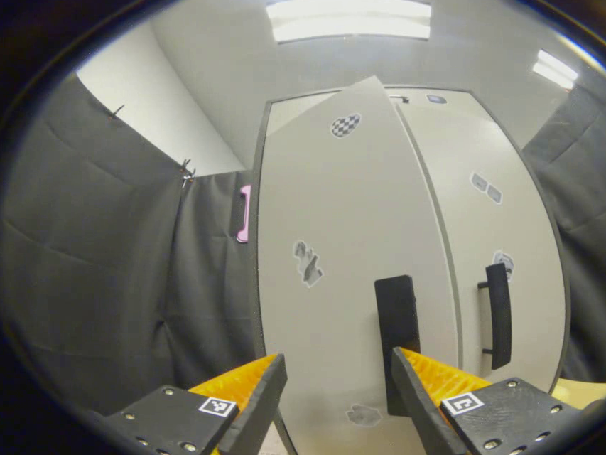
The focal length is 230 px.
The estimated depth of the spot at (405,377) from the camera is 8.7 centimeters.
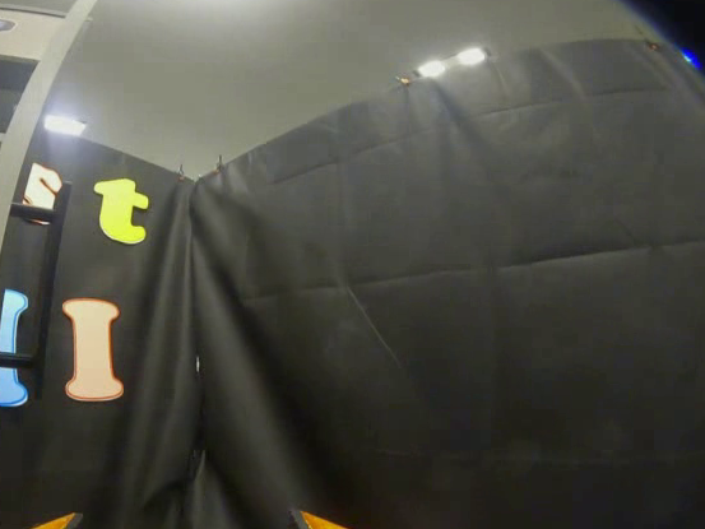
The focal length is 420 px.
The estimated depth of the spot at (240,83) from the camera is 177.5 centimeters.
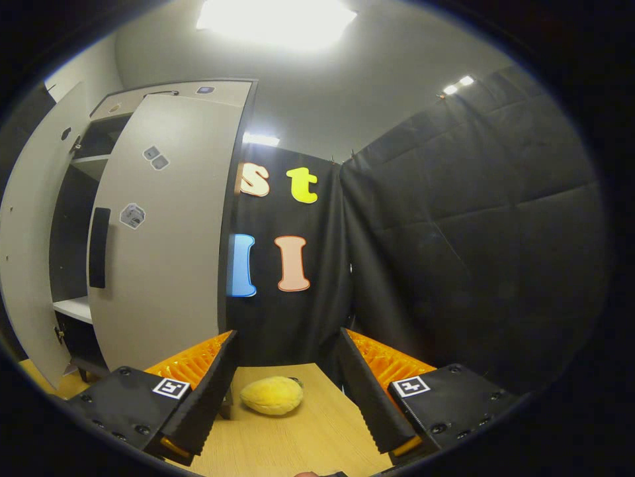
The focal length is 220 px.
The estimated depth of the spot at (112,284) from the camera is 19.7 centimeters.
